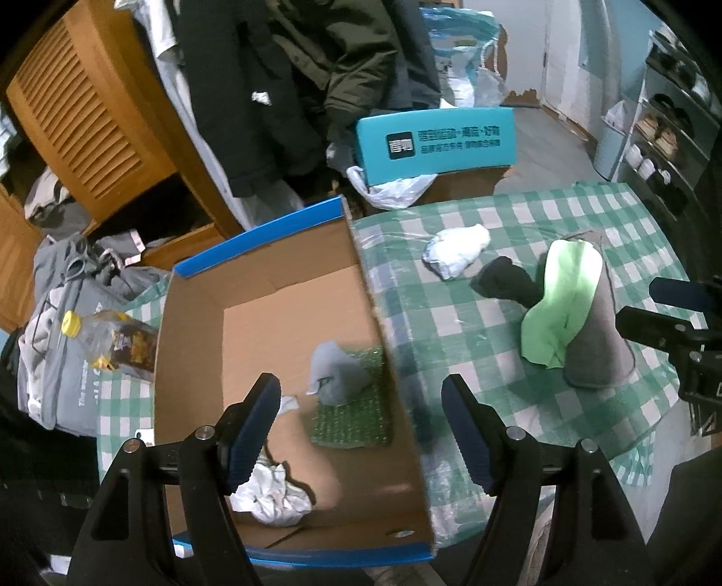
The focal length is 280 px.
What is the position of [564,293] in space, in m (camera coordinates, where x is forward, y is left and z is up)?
(0.264, -0.244, 0.013)

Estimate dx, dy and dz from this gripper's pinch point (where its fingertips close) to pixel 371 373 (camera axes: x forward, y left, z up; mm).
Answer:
(129, -11, -31)

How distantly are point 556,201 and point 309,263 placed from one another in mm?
401

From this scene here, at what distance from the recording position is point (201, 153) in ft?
1.66

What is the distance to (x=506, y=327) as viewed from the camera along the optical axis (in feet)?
0.95

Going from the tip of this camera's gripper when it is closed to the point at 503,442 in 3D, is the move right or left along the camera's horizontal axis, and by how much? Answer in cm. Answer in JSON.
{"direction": "right", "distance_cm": 4.3}

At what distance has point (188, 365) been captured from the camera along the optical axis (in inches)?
10.49

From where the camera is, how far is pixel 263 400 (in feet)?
0.30

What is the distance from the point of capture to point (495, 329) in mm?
291

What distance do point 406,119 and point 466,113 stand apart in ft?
0.42

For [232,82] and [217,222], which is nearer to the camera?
[232,82]

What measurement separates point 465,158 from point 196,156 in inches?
26.47

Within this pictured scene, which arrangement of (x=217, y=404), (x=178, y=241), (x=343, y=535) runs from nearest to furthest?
(x=343, y=535) → (x=217, y=404) → (x=178, y=241)

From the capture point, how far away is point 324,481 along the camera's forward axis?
240 mm

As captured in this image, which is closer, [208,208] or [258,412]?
[258,412]

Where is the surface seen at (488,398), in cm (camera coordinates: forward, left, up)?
(25.4, -13.5, -9.8)

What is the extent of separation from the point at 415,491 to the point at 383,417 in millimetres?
84

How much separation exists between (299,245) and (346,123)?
0.934 feet

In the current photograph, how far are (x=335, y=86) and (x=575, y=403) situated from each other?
24.55 inches

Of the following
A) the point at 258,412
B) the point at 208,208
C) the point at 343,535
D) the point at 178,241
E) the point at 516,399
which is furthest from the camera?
the point at 178,241

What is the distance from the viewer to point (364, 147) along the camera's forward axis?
0.45 m

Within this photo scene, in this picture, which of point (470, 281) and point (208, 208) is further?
point (208, 208)

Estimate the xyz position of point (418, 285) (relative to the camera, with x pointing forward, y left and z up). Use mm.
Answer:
(322, -70, 23)

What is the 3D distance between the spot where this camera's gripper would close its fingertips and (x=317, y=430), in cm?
16.1

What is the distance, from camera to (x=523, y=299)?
0.29 m

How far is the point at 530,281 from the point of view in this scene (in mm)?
283

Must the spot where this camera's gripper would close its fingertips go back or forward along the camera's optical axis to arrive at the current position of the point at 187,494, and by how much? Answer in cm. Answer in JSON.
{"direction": "back", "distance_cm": 8.5}
